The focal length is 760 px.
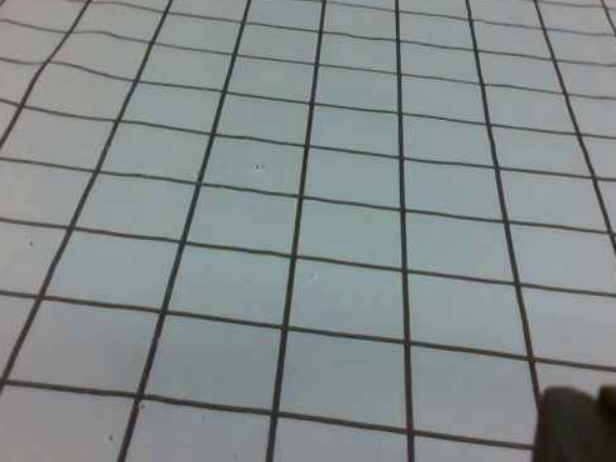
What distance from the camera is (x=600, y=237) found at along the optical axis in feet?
1.41

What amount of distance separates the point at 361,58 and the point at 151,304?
0.27m

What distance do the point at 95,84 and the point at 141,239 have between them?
142 millimetres

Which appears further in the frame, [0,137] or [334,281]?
[0,137]

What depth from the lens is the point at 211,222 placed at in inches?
15.71

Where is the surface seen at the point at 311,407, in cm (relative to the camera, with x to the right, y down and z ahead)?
(0.2, 7.6, 32.6)

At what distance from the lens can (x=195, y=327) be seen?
0.35 metres

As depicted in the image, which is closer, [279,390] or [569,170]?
[279,390]

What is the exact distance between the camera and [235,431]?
31.3cm

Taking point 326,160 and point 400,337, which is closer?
point 400,337

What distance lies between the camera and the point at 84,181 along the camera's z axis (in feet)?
1.34

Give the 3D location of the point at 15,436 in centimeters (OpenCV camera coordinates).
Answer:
(-11.6, 8.2, 30.0)

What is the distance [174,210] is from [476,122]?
0.700 ft

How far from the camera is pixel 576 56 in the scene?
0.58 metres

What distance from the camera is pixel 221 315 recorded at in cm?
35.5

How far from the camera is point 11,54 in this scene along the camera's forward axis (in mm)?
488

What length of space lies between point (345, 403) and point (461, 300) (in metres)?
0.09

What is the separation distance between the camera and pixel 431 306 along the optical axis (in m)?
0.38

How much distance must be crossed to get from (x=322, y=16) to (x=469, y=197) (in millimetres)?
212

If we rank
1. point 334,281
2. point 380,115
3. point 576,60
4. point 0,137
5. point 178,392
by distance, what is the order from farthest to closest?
point 576,60 → point 380,115 → point 0,137 → point 334,281 → point 178,392

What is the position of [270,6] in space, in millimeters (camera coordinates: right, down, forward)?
(-28, -169, 576)

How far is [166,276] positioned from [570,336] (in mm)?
199

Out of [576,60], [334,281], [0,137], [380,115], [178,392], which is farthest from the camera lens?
[576,60]
